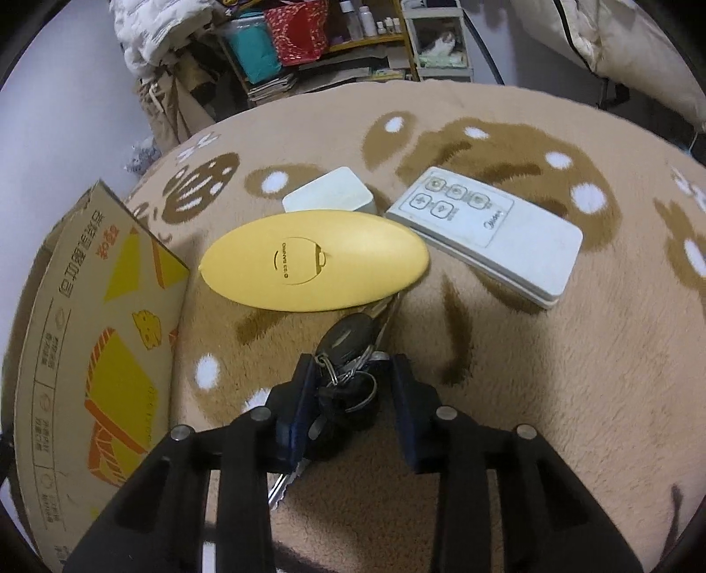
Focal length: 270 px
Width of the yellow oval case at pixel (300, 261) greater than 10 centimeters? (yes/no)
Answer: no
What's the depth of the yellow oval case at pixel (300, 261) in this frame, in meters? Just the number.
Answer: 0.14
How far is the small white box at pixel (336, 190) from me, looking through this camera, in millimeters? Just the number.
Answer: 158
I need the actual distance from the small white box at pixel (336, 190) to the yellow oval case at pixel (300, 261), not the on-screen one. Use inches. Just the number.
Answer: 2
